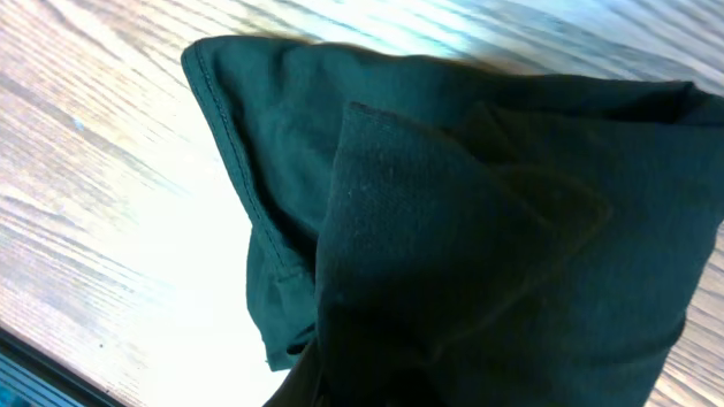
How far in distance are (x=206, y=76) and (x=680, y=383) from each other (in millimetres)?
309

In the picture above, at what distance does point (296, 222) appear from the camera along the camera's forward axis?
0.21m

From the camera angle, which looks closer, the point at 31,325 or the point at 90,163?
the point at 90,163

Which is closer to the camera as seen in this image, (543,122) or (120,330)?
(543,122)

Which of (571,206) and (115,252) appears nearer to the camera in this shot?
(571,206)

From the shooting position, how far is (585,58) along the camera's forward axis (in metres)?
0.16

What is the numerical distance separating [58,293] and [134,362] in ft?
0.31

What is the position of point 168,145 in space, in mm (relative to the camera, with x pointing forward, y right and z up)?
(232, -122, 37)

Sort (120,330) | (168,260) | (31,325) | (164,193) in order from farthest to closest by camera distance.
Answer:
(31,325), (120,330), (168,260), (164,193)

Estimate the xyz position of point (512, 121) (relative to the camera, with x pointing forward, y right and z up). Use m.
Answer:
(0.160, 0.065, 0.035)

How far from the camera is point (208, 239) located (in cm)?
25.7

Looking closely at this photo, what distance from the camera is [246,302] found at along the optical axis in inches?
10.26

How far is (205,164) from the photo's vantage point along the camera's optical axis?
23.1 cm

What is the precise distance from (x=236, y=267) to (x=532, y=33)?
8.80 inches

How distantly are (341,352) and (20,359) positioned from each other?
486 millimetres

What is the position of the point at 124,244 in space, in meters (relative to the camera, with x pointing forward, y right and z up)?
(0.282, -0.182, -0.031)

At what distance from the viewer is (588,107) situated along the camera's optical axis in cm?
15.8

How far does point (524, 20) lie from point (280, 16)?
11.2cm

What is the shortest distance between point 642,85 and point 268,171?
17.8 centimetres

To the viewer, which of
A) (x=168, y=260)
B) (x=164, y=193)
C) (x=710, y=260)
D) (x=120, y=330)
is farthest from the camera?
(x=120, y=330)

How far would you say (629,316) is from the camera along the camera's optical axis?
6.28 inches

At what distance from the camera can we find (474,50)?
6.54 inches

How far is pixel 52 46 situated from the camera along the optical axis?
0.734 feet
